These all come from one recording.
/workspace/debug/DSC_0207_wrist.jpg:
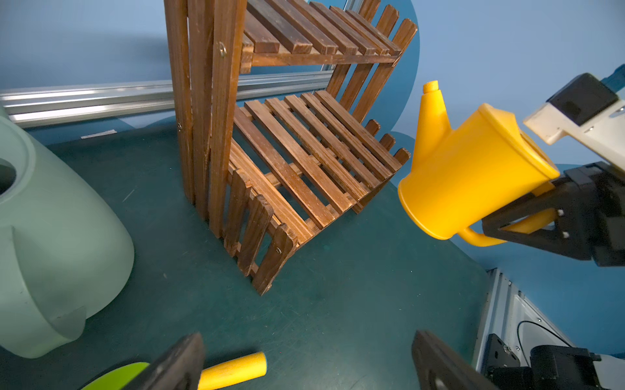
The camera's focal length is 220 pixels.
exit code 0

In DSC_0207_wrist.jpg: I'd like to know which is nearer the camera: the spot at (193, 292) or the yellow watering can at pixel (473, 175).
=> The yellow watering can at pixel (473, 175).
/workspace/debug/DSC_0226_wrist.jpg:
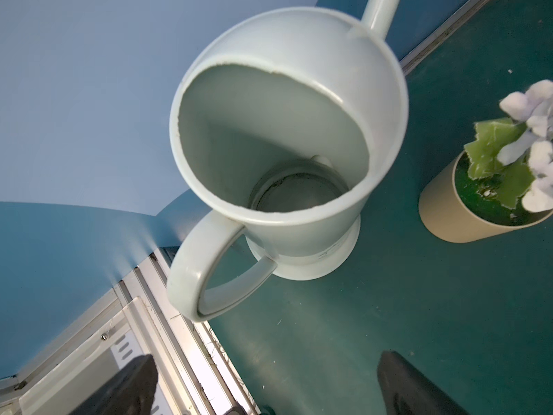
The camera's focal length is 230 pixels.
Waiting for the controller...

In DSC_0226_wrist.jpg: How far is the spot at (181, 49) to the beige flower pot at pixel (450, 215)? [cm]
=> 26.5 cm.
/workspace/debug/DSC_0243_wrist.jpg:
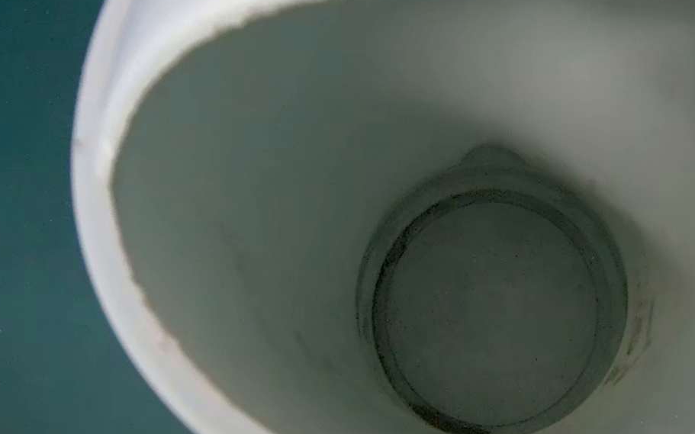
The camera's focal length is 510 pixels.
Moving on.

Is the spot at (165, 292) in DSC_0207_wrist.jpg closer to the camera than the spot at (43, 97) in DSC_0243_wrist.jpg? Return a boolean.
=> True
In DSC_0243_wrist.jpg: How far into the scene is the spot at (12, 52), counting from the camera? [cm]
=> 36.0 cm.
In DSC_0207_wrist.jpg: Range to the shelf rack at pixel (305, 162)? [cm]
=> 28.0 cm.
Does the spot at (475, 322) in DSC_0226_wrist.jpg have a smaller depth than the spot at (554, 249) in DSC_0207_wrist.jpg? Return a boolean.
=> False
